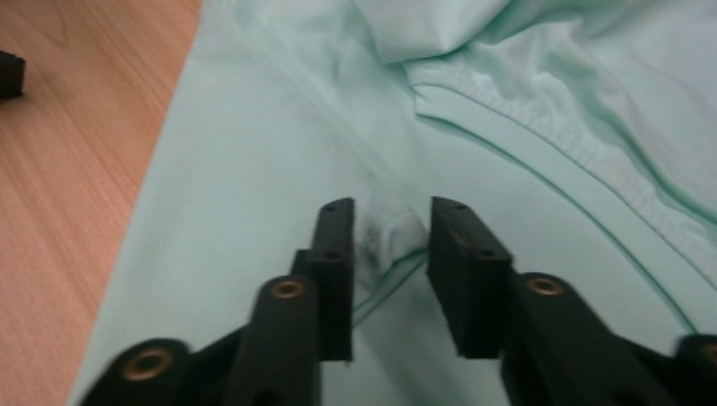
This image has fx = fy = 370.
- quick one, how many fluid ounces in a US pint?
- There are 16 US fluid ounces in a US pint.
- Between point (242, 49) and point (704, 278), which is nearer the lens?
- Point (704, 278) is closer to the camera.
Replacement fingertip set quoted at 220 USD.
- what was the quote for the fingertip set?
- 220 USD
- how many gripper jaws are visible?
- Two jaws
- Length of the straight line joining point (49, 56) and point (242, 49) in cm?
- Close to 8.3 centimeters.
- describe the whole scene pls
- Light mint-green fabric with stitched seams covers most of the view, bunched up at the upper right and with a small fold between the gripper's jaws. The black gripper comes in from the bottom edge. A wood-grain surface shows on the left, with a small part of a black object at the left edge.
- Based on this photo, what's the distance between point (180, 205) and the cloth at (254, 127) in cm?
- About 3.8 centimeters.
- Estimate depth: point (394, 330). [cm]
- I'd estimate 10.5 centimeters.
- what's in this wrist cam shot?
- A black two-jaw gripper is positioned over a pale mint-green piece of fabric on a wood-grain surface.
